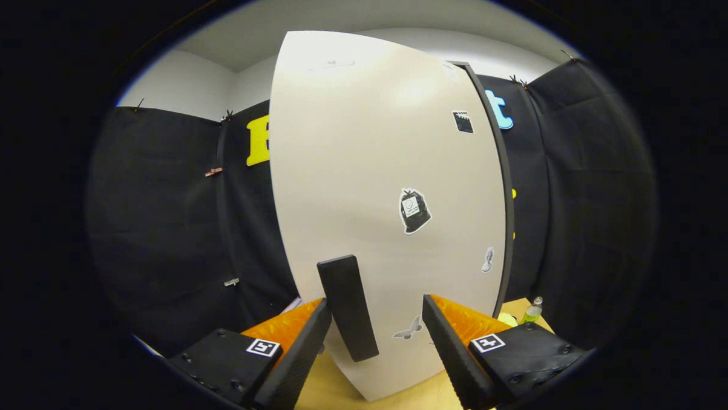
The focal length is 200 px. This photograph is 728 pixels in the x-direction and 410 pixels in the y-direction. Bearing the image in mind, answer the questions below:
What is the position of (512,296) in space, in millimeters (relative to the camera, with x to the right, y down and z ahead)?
(817, 569, 754)

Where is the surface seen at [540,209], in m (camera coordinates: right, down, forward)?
(0.889, 0.006, 0.712)

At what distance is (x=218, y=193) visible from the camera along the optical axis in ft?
2.881

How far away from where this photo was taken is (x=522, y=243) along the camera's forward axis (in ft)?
2.441

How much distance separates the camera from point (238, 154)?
0.896 metres

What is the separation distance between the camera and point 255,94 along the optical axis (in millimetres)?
901

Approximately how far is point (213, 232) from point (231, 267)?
23.2cm

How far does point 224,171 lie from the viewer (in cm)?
90.0

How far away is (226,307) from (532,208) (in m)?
1.673

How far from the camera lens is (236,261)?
84.2cm

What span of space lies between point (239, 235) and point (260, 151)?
49.7 centimetres

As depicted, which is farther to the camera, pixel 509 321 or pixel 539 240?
pixel 539 240

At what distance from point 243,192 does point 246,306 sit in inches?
27.43

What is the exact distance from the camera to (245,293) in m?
0.814

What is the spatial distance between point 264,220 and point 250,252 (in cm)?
20.9

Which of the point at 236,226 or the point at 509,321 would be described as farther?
the point at 236,226

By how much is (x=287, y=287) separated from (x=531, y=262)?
126.6 centimetres

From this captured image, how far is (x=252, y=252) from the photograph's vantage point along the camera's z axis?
85.1 cm

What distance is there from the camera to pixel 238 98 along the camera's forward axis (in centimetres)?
92.3

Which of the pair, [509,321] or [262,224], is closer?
[509,321]

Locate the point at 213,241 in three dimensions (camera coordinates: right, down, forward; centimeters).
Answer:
(-79.0, 20.0, 80.4)
